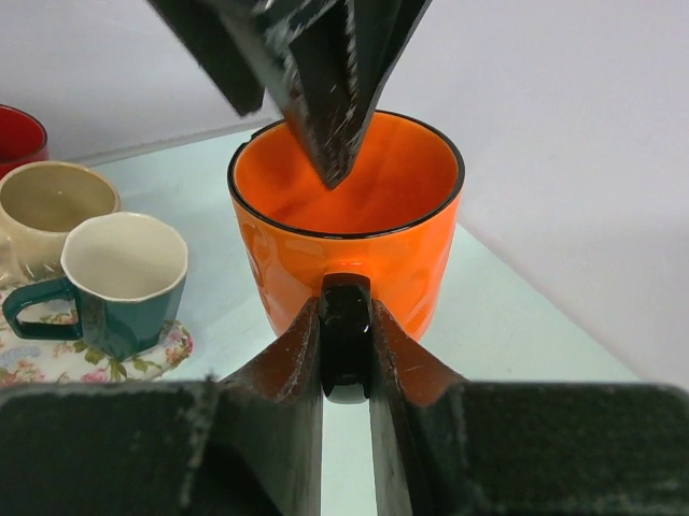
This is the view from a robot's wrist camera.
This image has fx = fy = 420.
[INFO] nearest pick (the point at (287,204), the point at (18,302)): point at (287,204)
[INFO] nearest pick (the point at (489,423), the point at (381,317)): point at (489,423)
[INFO] nearest pick (the point at (479,215), the point at (28,72)): point at (28,72)
[INFO] direct distance the point at (590,276)–the point at (479,215) (inches): 7.5
[INFO] the point at (590,276) depth value (inches): 25.0
